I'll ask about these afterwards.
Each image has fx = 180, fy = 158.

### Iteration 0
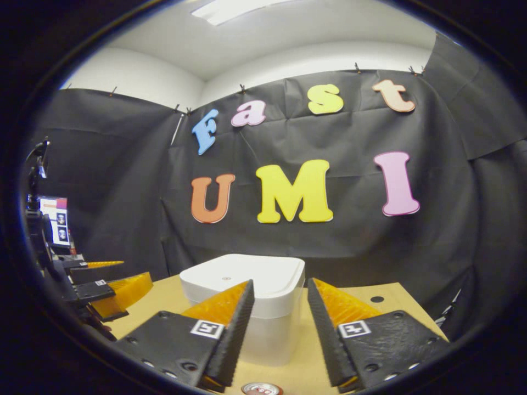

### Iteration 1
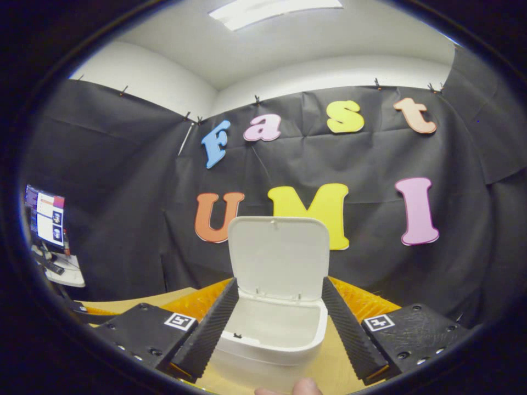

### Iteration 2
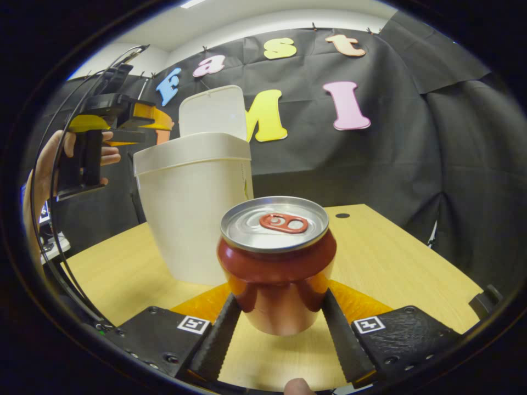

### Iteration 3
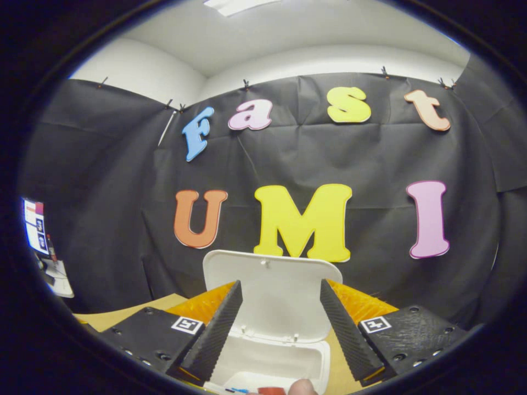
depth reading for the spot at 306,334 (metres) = 0.185
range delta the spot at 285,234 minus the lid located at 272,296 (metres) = 0.381
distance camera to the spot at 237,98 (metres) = 0.847
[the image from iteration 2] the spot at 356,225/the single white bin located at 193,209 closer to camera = single white bin located at 193,209
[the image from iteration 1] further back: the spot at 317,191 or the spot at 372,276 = spot at 317,191
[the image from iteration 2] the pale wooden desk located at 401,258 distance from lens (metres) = 0.251
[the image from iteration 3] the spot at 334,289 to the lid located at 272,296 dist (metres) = 0.121
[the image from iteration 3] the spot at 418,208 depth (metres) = 0.392
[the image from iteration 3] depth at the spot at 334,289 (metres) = 0.113
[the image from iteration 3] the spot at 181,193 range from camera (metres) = 0.813
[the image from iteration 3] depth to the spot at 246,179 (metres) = 0.691
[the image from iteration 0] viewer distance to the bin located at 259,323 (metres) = 0.198
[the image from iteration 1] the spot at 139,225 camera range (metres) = 0.889
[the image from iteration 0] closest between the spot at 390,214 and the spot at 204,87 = spot at 390,214
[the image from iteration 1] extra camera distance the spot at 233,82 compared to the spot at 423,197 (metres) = 1.408
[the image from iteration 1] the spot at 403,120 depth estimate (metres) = 0.533
